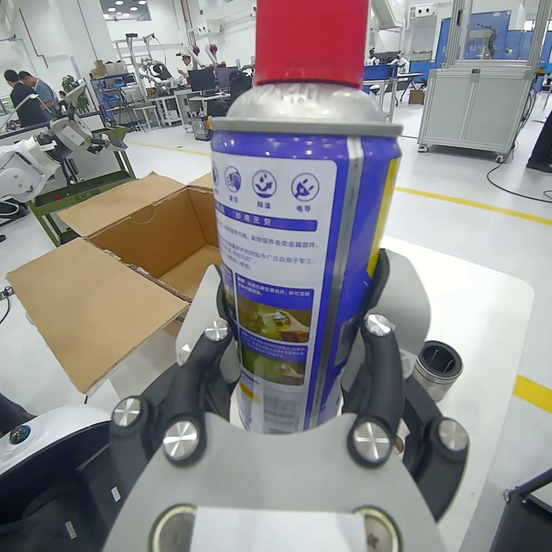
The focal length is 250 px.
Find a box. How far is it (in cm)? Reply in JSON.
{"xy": [96, 295], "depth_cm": 29.2}
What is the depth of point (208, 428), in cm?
6.2
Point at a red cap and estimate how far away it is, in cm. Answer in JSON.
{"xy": [304, 39], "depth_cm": 6.6}
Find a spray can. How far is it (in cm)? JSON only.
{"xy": [307, 155], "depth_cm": 6.5}
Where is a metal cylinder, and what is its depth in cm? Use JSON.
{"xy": [435, 365], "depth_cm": 30.5}
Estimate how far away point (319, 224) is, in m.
0.073
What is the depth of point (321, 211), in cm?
7.1
